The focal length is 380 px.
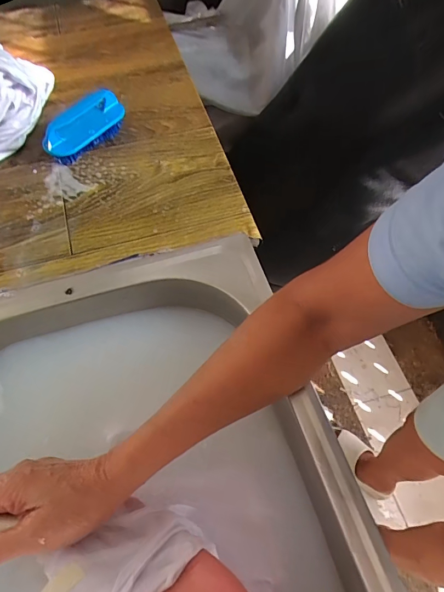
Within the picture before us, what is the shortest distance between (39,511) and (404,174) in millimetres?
716

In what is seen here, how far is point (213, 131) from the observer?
545 millimetres

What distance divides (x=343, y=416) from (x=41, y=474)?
102.2 cm

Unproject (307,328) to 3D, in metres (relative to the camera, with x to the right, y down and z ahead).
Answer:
(0.071, 0.027, 0.320)

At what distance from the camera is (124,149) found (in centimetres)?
53.4

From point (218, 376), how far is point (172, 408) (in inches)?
1.79

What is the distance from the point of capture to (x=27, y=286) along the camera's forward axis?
0.42m

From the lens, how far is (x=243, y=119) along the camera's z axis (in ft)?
3.73

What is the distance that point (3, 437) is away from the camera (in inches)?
15.07

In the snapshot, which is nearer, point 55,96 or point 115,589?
point 115,589

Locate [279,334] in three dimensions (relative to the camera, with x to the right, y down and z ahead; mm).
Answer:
(47, 32, 316)

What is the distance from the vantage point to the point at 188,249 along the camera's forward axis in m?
0.44

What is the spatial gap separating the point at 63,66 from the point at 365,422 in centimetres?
115.2

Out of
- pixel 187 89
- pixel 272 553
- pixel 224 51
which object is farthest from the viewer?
pixel 224 51

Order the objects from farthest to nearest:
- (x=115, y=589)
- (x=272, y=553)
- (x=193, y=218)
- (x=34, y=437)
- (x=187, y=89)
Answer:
(x=187, y=89) > (x=193, y=218) > (x=34, y=437) > (x=272, y=553) > (x=115, y=589)

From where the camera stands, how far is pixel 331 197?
773mm

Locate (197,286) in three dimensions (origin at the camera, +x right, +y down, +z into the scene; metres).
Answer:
(-0.028, -0.010, 0.433)

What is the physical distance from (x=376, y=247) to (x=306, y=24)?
0.98 metres

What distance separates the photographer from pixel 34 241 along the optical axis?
452 millimetres

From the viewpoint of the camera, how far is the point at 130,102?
590mm

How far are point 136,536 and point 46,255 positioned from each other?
30.6cm

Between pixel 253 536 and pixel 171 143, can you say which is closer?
pixel 253 536
